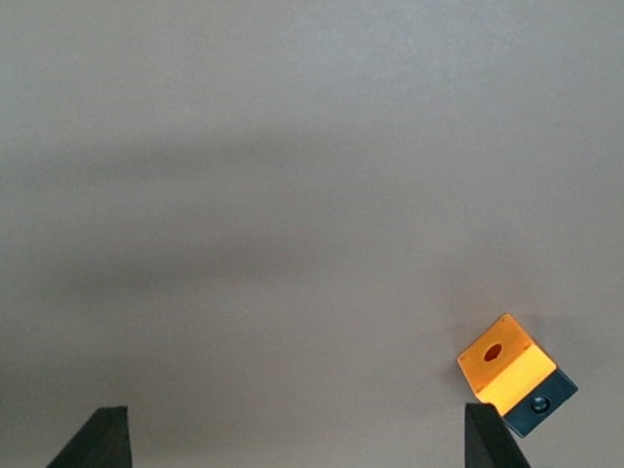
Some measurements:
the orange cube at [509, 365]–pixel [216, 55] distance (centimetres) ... 38.5
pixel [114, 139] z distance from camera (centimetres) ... 53.6
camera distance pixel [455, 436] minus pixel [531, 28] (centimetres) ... 10.7
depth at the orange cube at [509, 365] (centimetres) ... 51.0
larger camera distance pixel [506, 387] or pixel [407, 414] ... pixel [407, 414]
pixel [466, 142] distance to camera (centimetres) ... 53.2
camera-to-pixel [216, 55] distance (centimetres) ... 51.4
